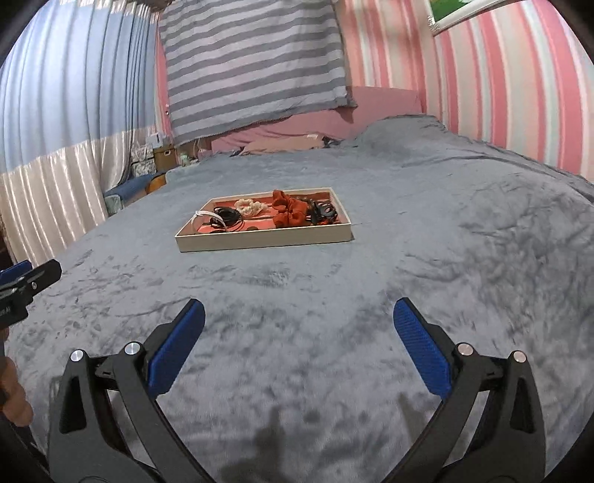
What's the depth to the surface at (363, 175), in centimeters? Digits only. 82.1
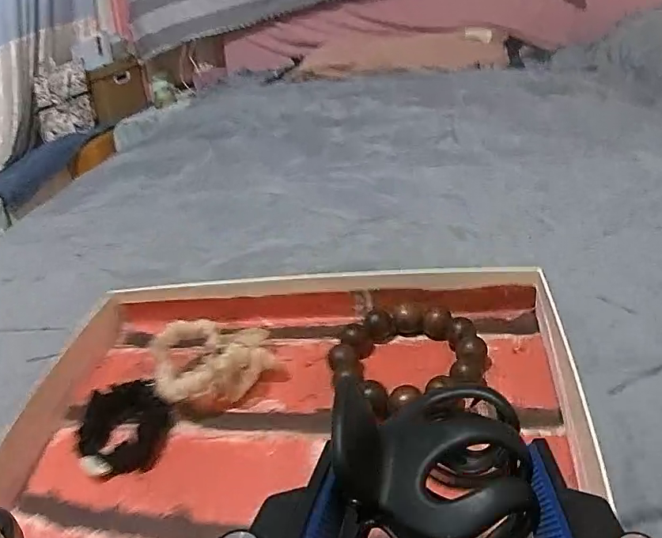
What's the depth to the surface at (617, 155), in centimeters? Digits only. 55.1
